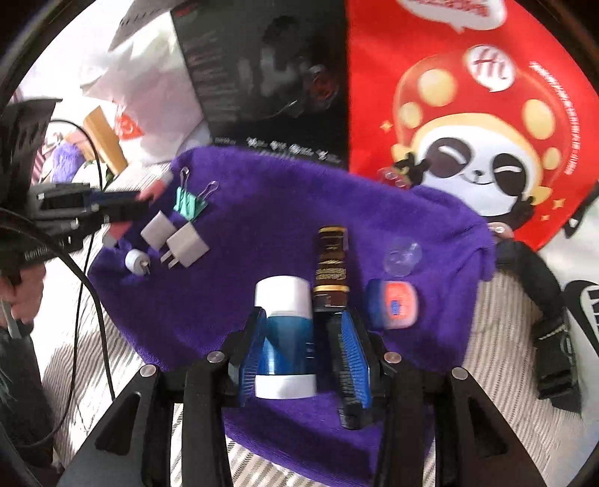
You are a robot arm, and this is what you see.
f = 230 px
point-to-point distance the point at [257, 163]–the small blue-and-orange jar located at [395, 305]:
18.3 cm
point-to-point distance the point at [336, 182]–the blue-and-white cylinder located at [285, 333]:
13.2 cm
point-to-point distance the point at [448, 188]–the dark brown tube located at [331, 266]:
12.0 cm
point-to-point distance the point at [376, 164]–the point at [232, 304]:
17.1 cm
